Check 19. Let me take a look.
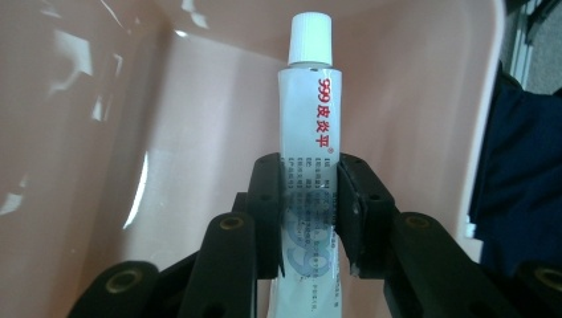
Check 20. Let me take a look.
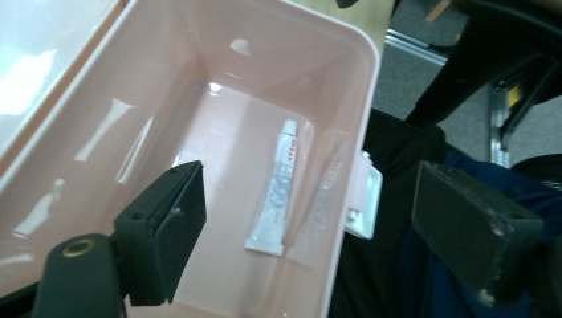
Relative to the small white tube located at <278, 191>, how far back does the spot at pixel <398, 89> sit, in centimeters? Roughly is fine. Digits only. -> 93
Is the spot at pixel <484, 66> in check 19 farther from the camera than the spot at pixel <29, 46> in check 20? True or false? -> false
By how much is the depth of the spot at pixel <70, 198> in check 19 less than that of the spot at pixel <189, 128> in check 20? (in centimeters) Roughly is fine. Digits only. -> 12
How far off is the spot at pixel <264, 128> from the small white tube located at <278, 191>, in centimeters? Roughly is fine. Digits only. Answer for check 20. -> 7
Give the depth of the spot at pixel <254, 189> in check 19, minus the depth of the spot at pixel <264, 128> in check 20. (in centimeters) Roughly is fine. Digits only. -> -22
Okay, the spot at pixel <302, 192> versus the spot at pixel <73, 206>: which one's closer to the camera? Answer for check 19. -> spot at pixel <302, 192>
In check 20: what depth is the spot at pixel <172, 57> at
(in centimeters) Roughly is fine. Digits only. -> 25
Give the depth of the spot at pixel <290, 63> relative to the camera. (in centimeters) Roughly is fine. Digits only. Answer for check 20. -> 25
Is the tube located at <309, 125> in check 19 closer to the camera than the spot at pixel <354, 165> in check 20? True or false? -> true
